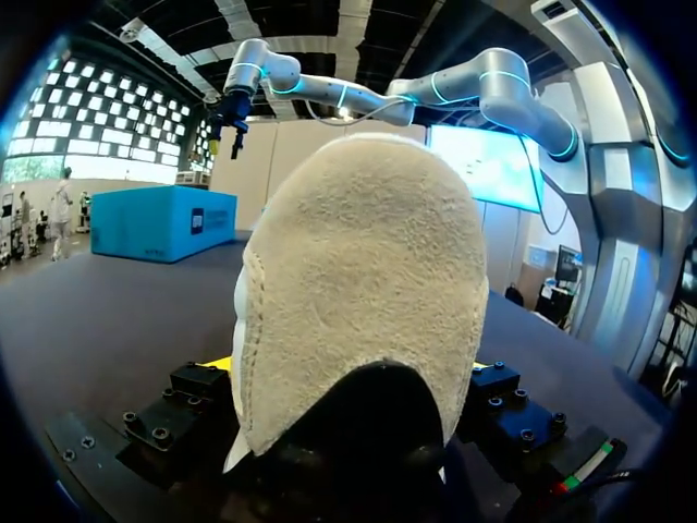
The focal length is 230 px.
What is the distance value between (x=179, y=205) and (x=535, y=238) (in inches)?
128.08

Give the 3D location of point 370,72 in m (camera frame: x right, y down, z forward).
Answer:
(0.519, -4.165, 3.614)

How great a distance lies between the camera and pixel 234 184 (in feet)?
7.52

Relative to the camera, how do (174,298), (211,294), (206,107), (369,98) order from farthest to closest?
(206,107)
(369,98)
(211,294)
(174,298)

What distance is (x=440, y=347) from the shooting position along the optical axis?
49 millimetres

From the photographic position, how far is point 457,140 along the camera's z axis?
1.62m

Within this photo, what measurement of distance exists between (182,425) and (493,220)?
107.20 inches

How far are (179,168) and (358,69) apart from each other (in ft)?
16.39

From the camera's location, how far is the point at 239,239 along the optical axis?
2.218 ft

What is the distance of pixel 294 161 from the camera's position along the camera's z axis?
7.189 feet

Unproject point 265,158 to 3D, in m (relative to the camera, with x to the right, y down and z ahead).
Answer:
(-0.886, -1.180, 2.204)

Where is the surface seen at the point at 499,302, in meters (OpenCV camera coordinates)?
(0.276, 0.064, 0.347)

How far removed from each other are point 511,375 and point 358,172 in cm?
8.8

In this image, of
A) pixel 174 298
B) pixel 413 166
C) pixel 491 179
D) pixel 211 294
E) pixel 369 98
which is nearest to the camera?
pixel 413 166

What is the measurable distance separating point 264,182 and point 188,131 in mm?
4818

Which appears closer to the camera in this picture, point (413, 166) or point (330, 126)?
point (413, 166)

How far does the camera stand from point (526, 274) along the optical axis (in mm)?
2142

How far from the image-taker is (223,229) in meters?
0.58

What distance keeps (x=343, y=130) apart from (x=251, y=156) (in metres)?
1.06

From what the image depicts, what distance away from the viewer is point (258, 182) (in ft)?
7.46

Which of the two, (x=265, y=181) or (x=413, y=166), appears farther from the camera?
(x=265, y=181)

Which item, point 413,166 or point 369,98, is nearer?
point 413,166

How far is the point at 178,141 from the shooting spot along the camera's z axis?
419.9 centimetres
